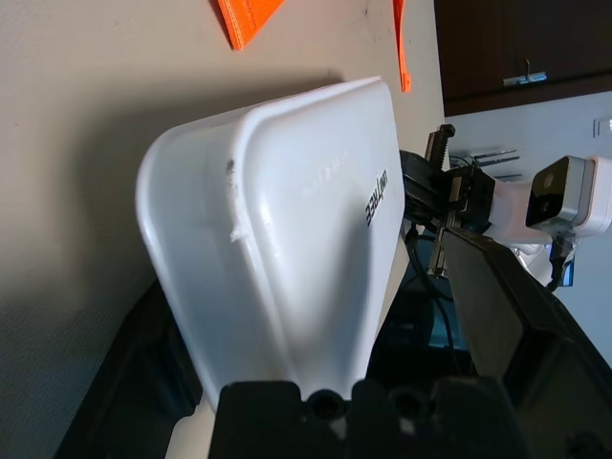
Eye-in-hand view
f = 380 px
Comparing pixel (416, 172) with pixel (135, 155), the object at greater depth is pixel (416, 172).
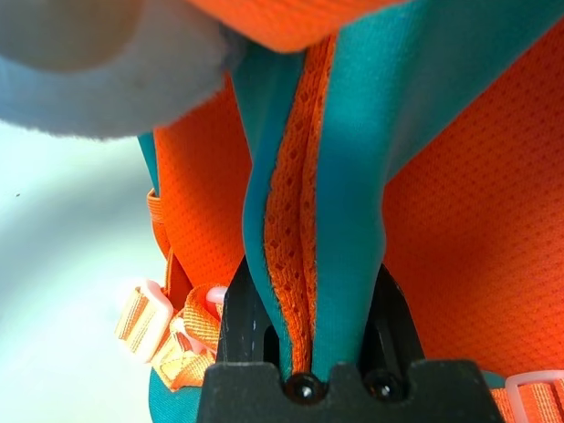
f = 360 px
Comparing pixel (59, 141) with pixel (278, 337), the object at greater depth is pixel (59, 141).
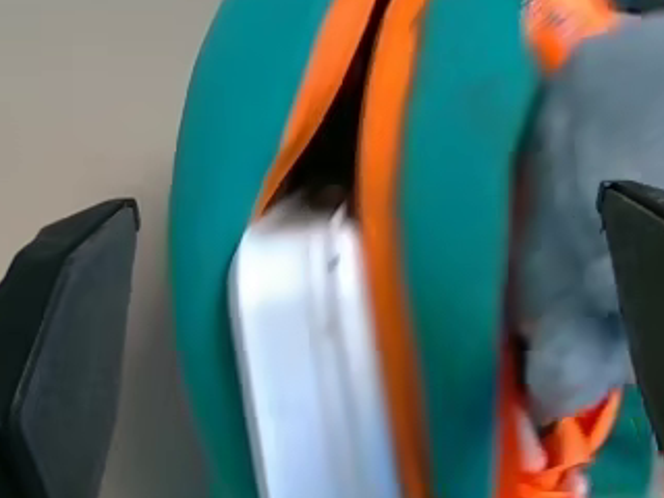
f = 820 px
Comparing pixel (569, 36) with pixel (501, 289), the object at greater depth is pixel (569, 36).
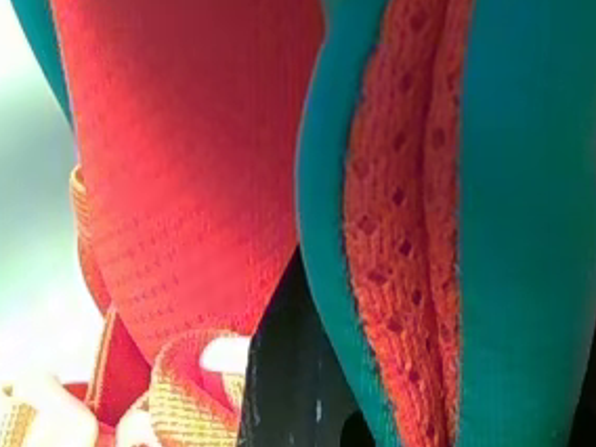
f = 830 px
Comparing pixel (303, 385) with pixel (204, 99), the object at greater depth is pixel (204, 99).
